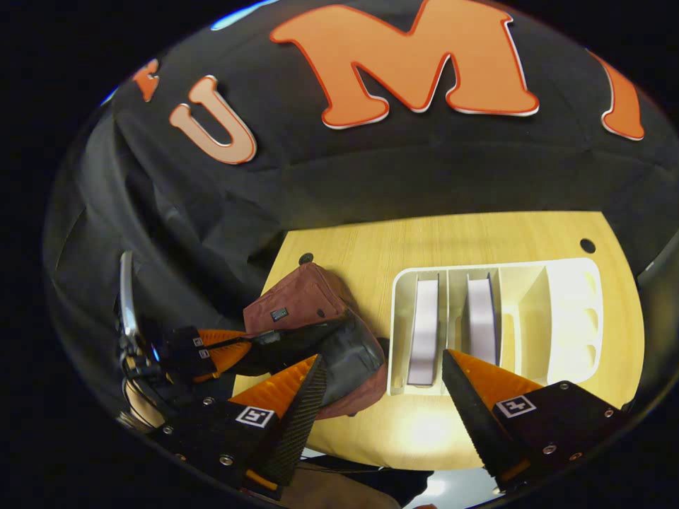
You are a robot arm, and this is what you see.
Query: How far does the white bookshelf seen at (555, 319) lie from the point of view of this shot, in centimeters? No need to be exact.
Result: 21 cm
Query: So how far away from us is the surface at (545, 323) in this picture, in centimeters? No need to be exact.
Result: 23 cm
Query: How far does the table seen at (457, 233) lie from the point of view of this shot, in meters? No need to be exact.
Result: 0.56 m
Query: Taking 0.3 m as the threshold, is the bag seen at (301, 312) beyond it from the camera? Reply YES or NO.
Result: YES
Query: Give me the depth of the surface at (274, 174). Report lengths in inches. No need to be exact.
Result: 21 in
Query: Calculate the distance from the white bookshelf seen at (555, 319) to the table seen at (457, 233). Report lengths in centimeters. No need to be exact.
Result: 40 cm
